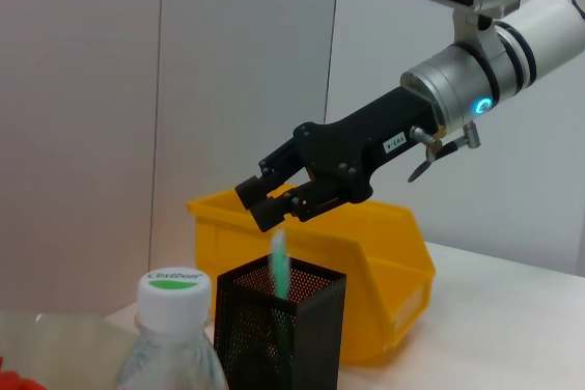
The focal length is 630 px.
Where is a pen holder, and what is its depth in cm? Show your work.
Pixel: (280, 343)
Endpoints: (215, 320), (340, 328)
Size in the image = √((340 - 215)² + (328 - 320)²) = 125 px
Real size ≈ 9.5 cm
Depth = focal length × real size / size in the image = 630 × 9.5 / 125 = 47.9 cm
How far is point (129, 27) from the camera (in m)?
0.588
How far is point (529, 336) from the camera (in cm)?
65.9
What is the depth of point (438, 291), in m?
0.757
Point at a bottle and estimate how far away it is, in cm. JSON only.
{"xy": [171, 358], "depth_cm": 26.9}
